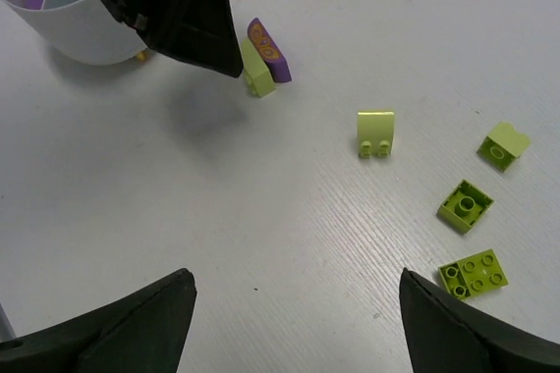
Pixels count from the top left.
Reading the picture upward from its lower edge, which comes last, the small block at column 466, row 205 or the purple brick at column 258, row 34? the purple brick
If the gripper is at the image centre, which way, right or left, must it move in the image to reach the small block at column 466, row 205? right
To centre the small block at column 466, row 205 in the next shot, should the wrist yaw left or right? right
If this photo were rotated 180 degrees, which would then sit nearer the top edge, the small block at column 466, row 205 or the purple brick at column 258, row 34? the small block
